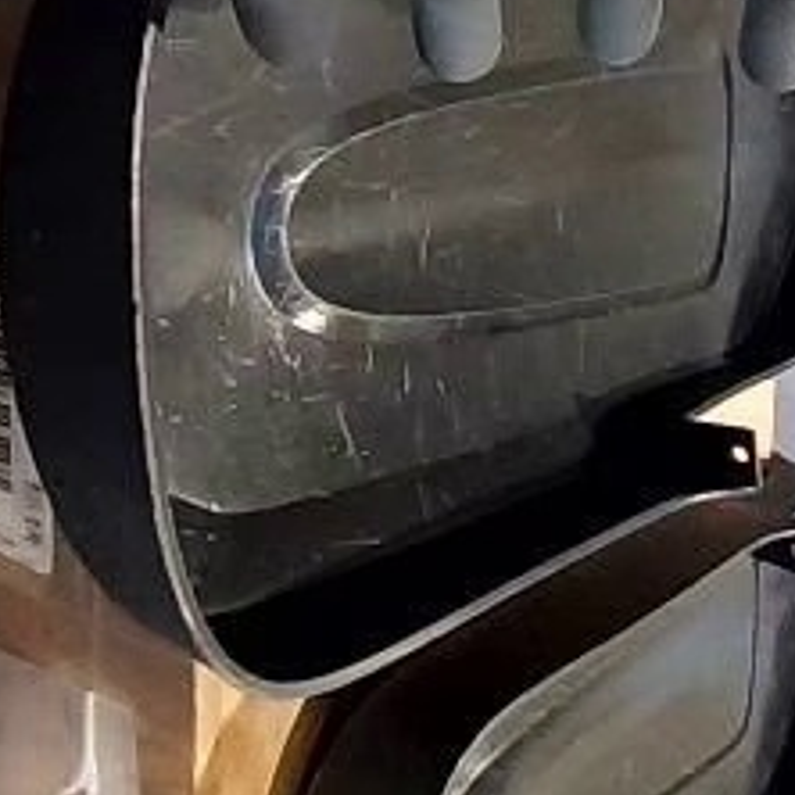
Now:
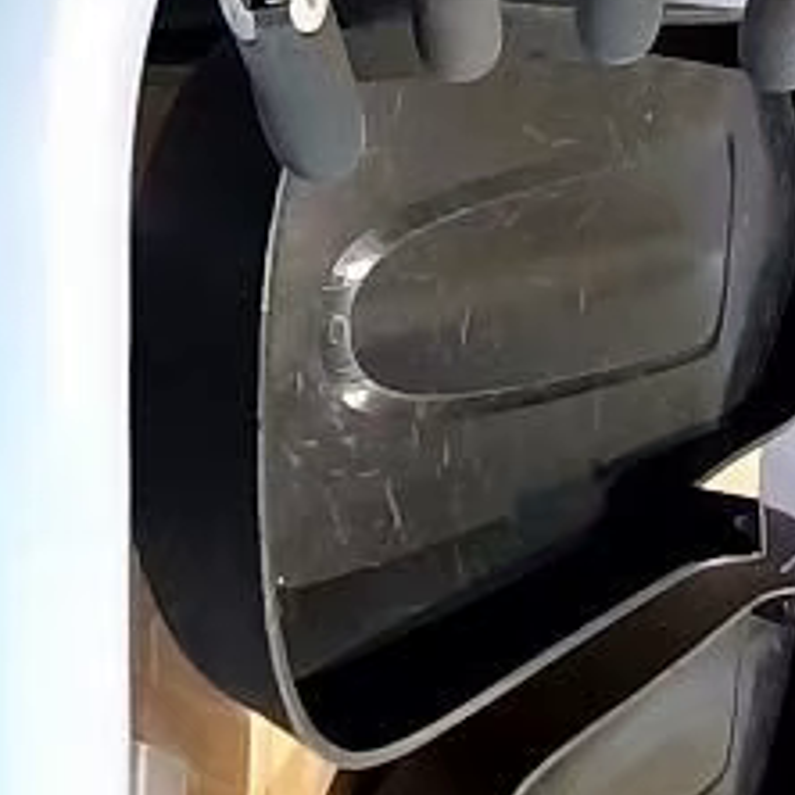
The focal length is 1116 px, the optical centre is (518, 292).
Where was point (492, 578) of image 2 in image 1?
[459, 512]
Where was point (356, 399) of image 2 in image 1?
[299, 316]
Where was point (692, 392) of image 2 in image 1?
[690, 327]
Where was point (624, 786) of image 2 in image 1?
[629, 743]
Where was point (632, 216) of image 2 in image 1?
[614, 134]
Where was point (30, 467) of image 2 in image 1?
out of view
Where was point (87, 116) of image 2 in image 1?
out of view
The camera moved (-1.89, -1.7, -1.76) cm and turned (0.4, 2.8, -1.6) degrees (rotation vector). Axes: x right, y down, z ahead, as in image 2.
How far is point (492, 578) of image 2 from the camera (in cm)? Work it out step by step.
Same point in image 1: (459, 512)
Lens distortion: small
Without the rotation = (459, 512) rotated by (-0.4, -2.8, 1.6) degrees = (398, 518)
Shift in x = 398 − 492 = -94 px
Pixels from centre = 398 − 518 = -120 px
Depth = (focal length × move right − pixels from centre × move ahead) ÷ shift = (1116 × (-1.89) − (-120) × (-1.76)) ÷ (-94) = (-2109.24 − 211.2) ÷ (-94) = -2320.44 ÷ (-94) = 24.7 cm
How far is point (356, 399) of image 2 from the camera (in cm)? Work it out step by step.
Same point in image 1: (299, 316)
Lens distortion: small
Without the rotation = (299, 316) rotated by (-0.4, -2.8, 1.6) degrees = (241, 317)
Shift in x = 241 − 356 = -115 px
Pixels from centre = 241 − 518 = -277 px
Depth = (focal length × move right − pixels from centre × move ahead) ÷ shift = (1116 × (-1.89) − (-277) × (-1.76)) ÷ (-115) = (-2109.24 − 487.52) ÷ (-115) = -2596.76 ÷ (-115) = 22.6 cm
